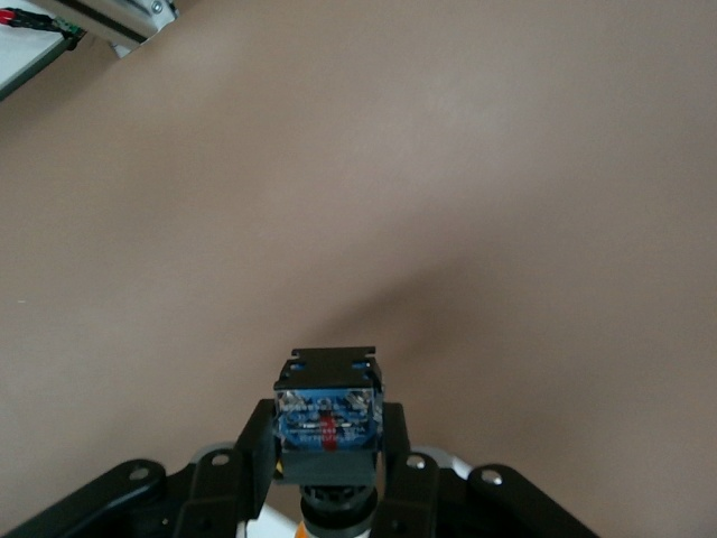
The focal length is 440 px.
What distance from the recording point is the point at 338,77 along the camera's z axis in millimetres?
435

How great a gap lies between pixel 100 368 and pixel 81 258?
138mm

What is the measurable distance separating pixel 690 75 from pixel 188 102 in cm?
49.2

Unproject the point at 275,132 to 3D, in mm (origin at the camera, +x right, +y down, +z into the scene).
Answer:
(-90, -144, 453)

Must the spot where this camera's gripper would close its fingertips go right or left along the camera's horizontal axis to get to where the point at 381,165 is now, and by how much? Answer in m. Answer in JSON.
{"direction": "right", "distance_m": 0.032}

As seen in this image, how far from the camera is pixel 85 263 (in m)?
0.508

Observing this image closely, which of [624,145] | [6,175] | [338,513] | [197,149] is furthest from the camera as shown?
[6,175]

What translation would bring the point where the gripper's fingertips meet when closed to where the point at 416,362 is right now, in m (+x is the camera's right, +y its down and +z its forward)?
(0.072, 0.043, 0.321)

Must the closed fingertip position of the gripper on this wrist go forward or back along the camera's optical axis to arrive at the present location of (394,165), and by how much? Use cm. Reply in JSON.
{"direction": "forward", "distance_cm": 28.2}

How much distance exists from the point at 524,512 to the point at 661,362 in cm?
45.7

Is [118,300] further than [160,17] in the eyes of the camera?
Yes

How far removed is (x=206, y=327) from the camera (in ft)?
1.660

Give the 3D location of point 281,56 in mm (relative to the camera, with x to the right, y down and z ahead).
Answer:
(-81, -217, 437)

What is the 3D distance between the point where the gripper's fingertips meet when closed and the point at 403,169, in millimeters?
330

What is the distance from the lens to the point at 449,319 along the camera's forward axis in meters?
0.471

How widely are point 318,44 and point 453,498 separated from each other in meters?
0.434

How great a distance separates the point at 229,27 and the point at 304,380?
1.390 ft

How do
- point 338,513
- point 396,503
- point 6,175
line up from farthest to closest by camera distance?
1. point 6,175
2. point 338,513
3. point 396,503

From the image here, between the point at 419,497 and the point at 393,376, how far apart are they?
15.63 inches

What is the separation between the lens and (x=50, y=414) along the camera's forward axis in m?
0.557

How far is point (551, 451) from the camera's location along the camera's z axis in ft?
1.599

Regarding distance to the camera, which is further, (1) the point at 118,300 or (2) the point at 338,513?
(1) the point at 118,300

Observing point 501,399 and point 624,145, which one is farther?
point 501,399

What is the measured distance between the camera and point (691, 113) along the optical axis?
1.327 feet

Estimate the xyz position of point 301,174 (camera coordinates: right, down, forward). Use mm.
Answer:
(-63, -102, 458)

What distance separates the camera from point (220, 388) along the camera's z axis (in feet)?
1.706

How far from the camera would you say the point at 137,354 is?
0.524 m
